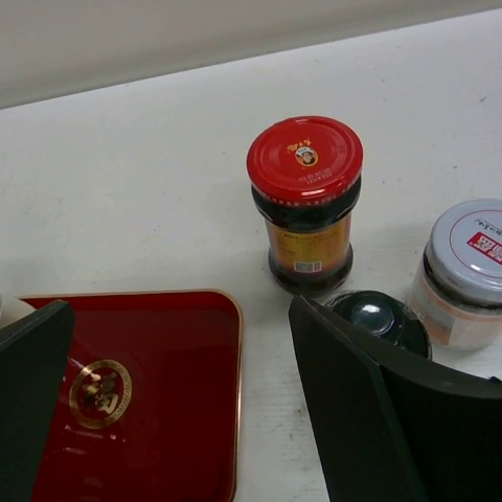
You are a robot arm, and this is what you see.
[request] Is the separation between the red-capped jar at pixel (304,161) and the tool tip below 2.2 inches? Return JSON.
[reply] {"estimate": false}
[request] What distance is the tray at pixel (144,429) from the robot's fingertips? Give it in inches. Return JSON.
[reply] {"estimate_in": 7.8}
